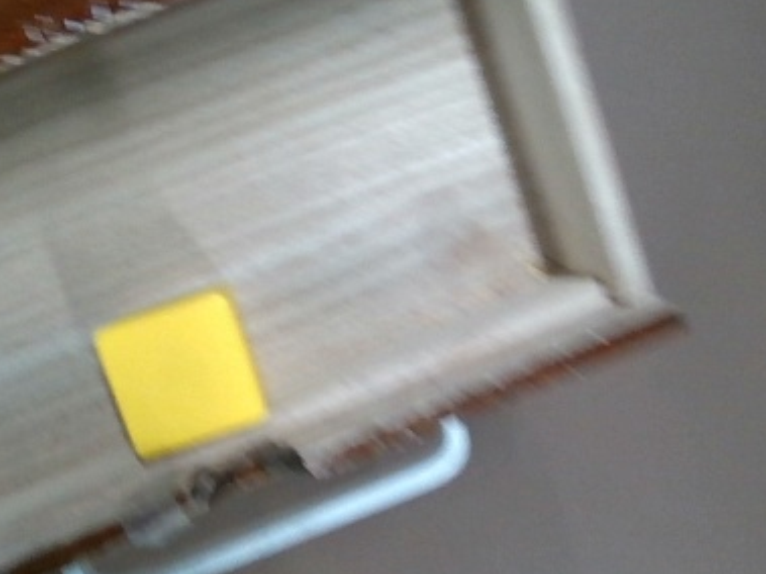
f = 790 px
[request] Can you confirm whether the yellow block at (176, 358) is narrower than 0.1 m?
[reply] yes
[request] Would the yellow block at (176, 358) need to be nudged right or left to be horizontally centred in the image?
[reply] right
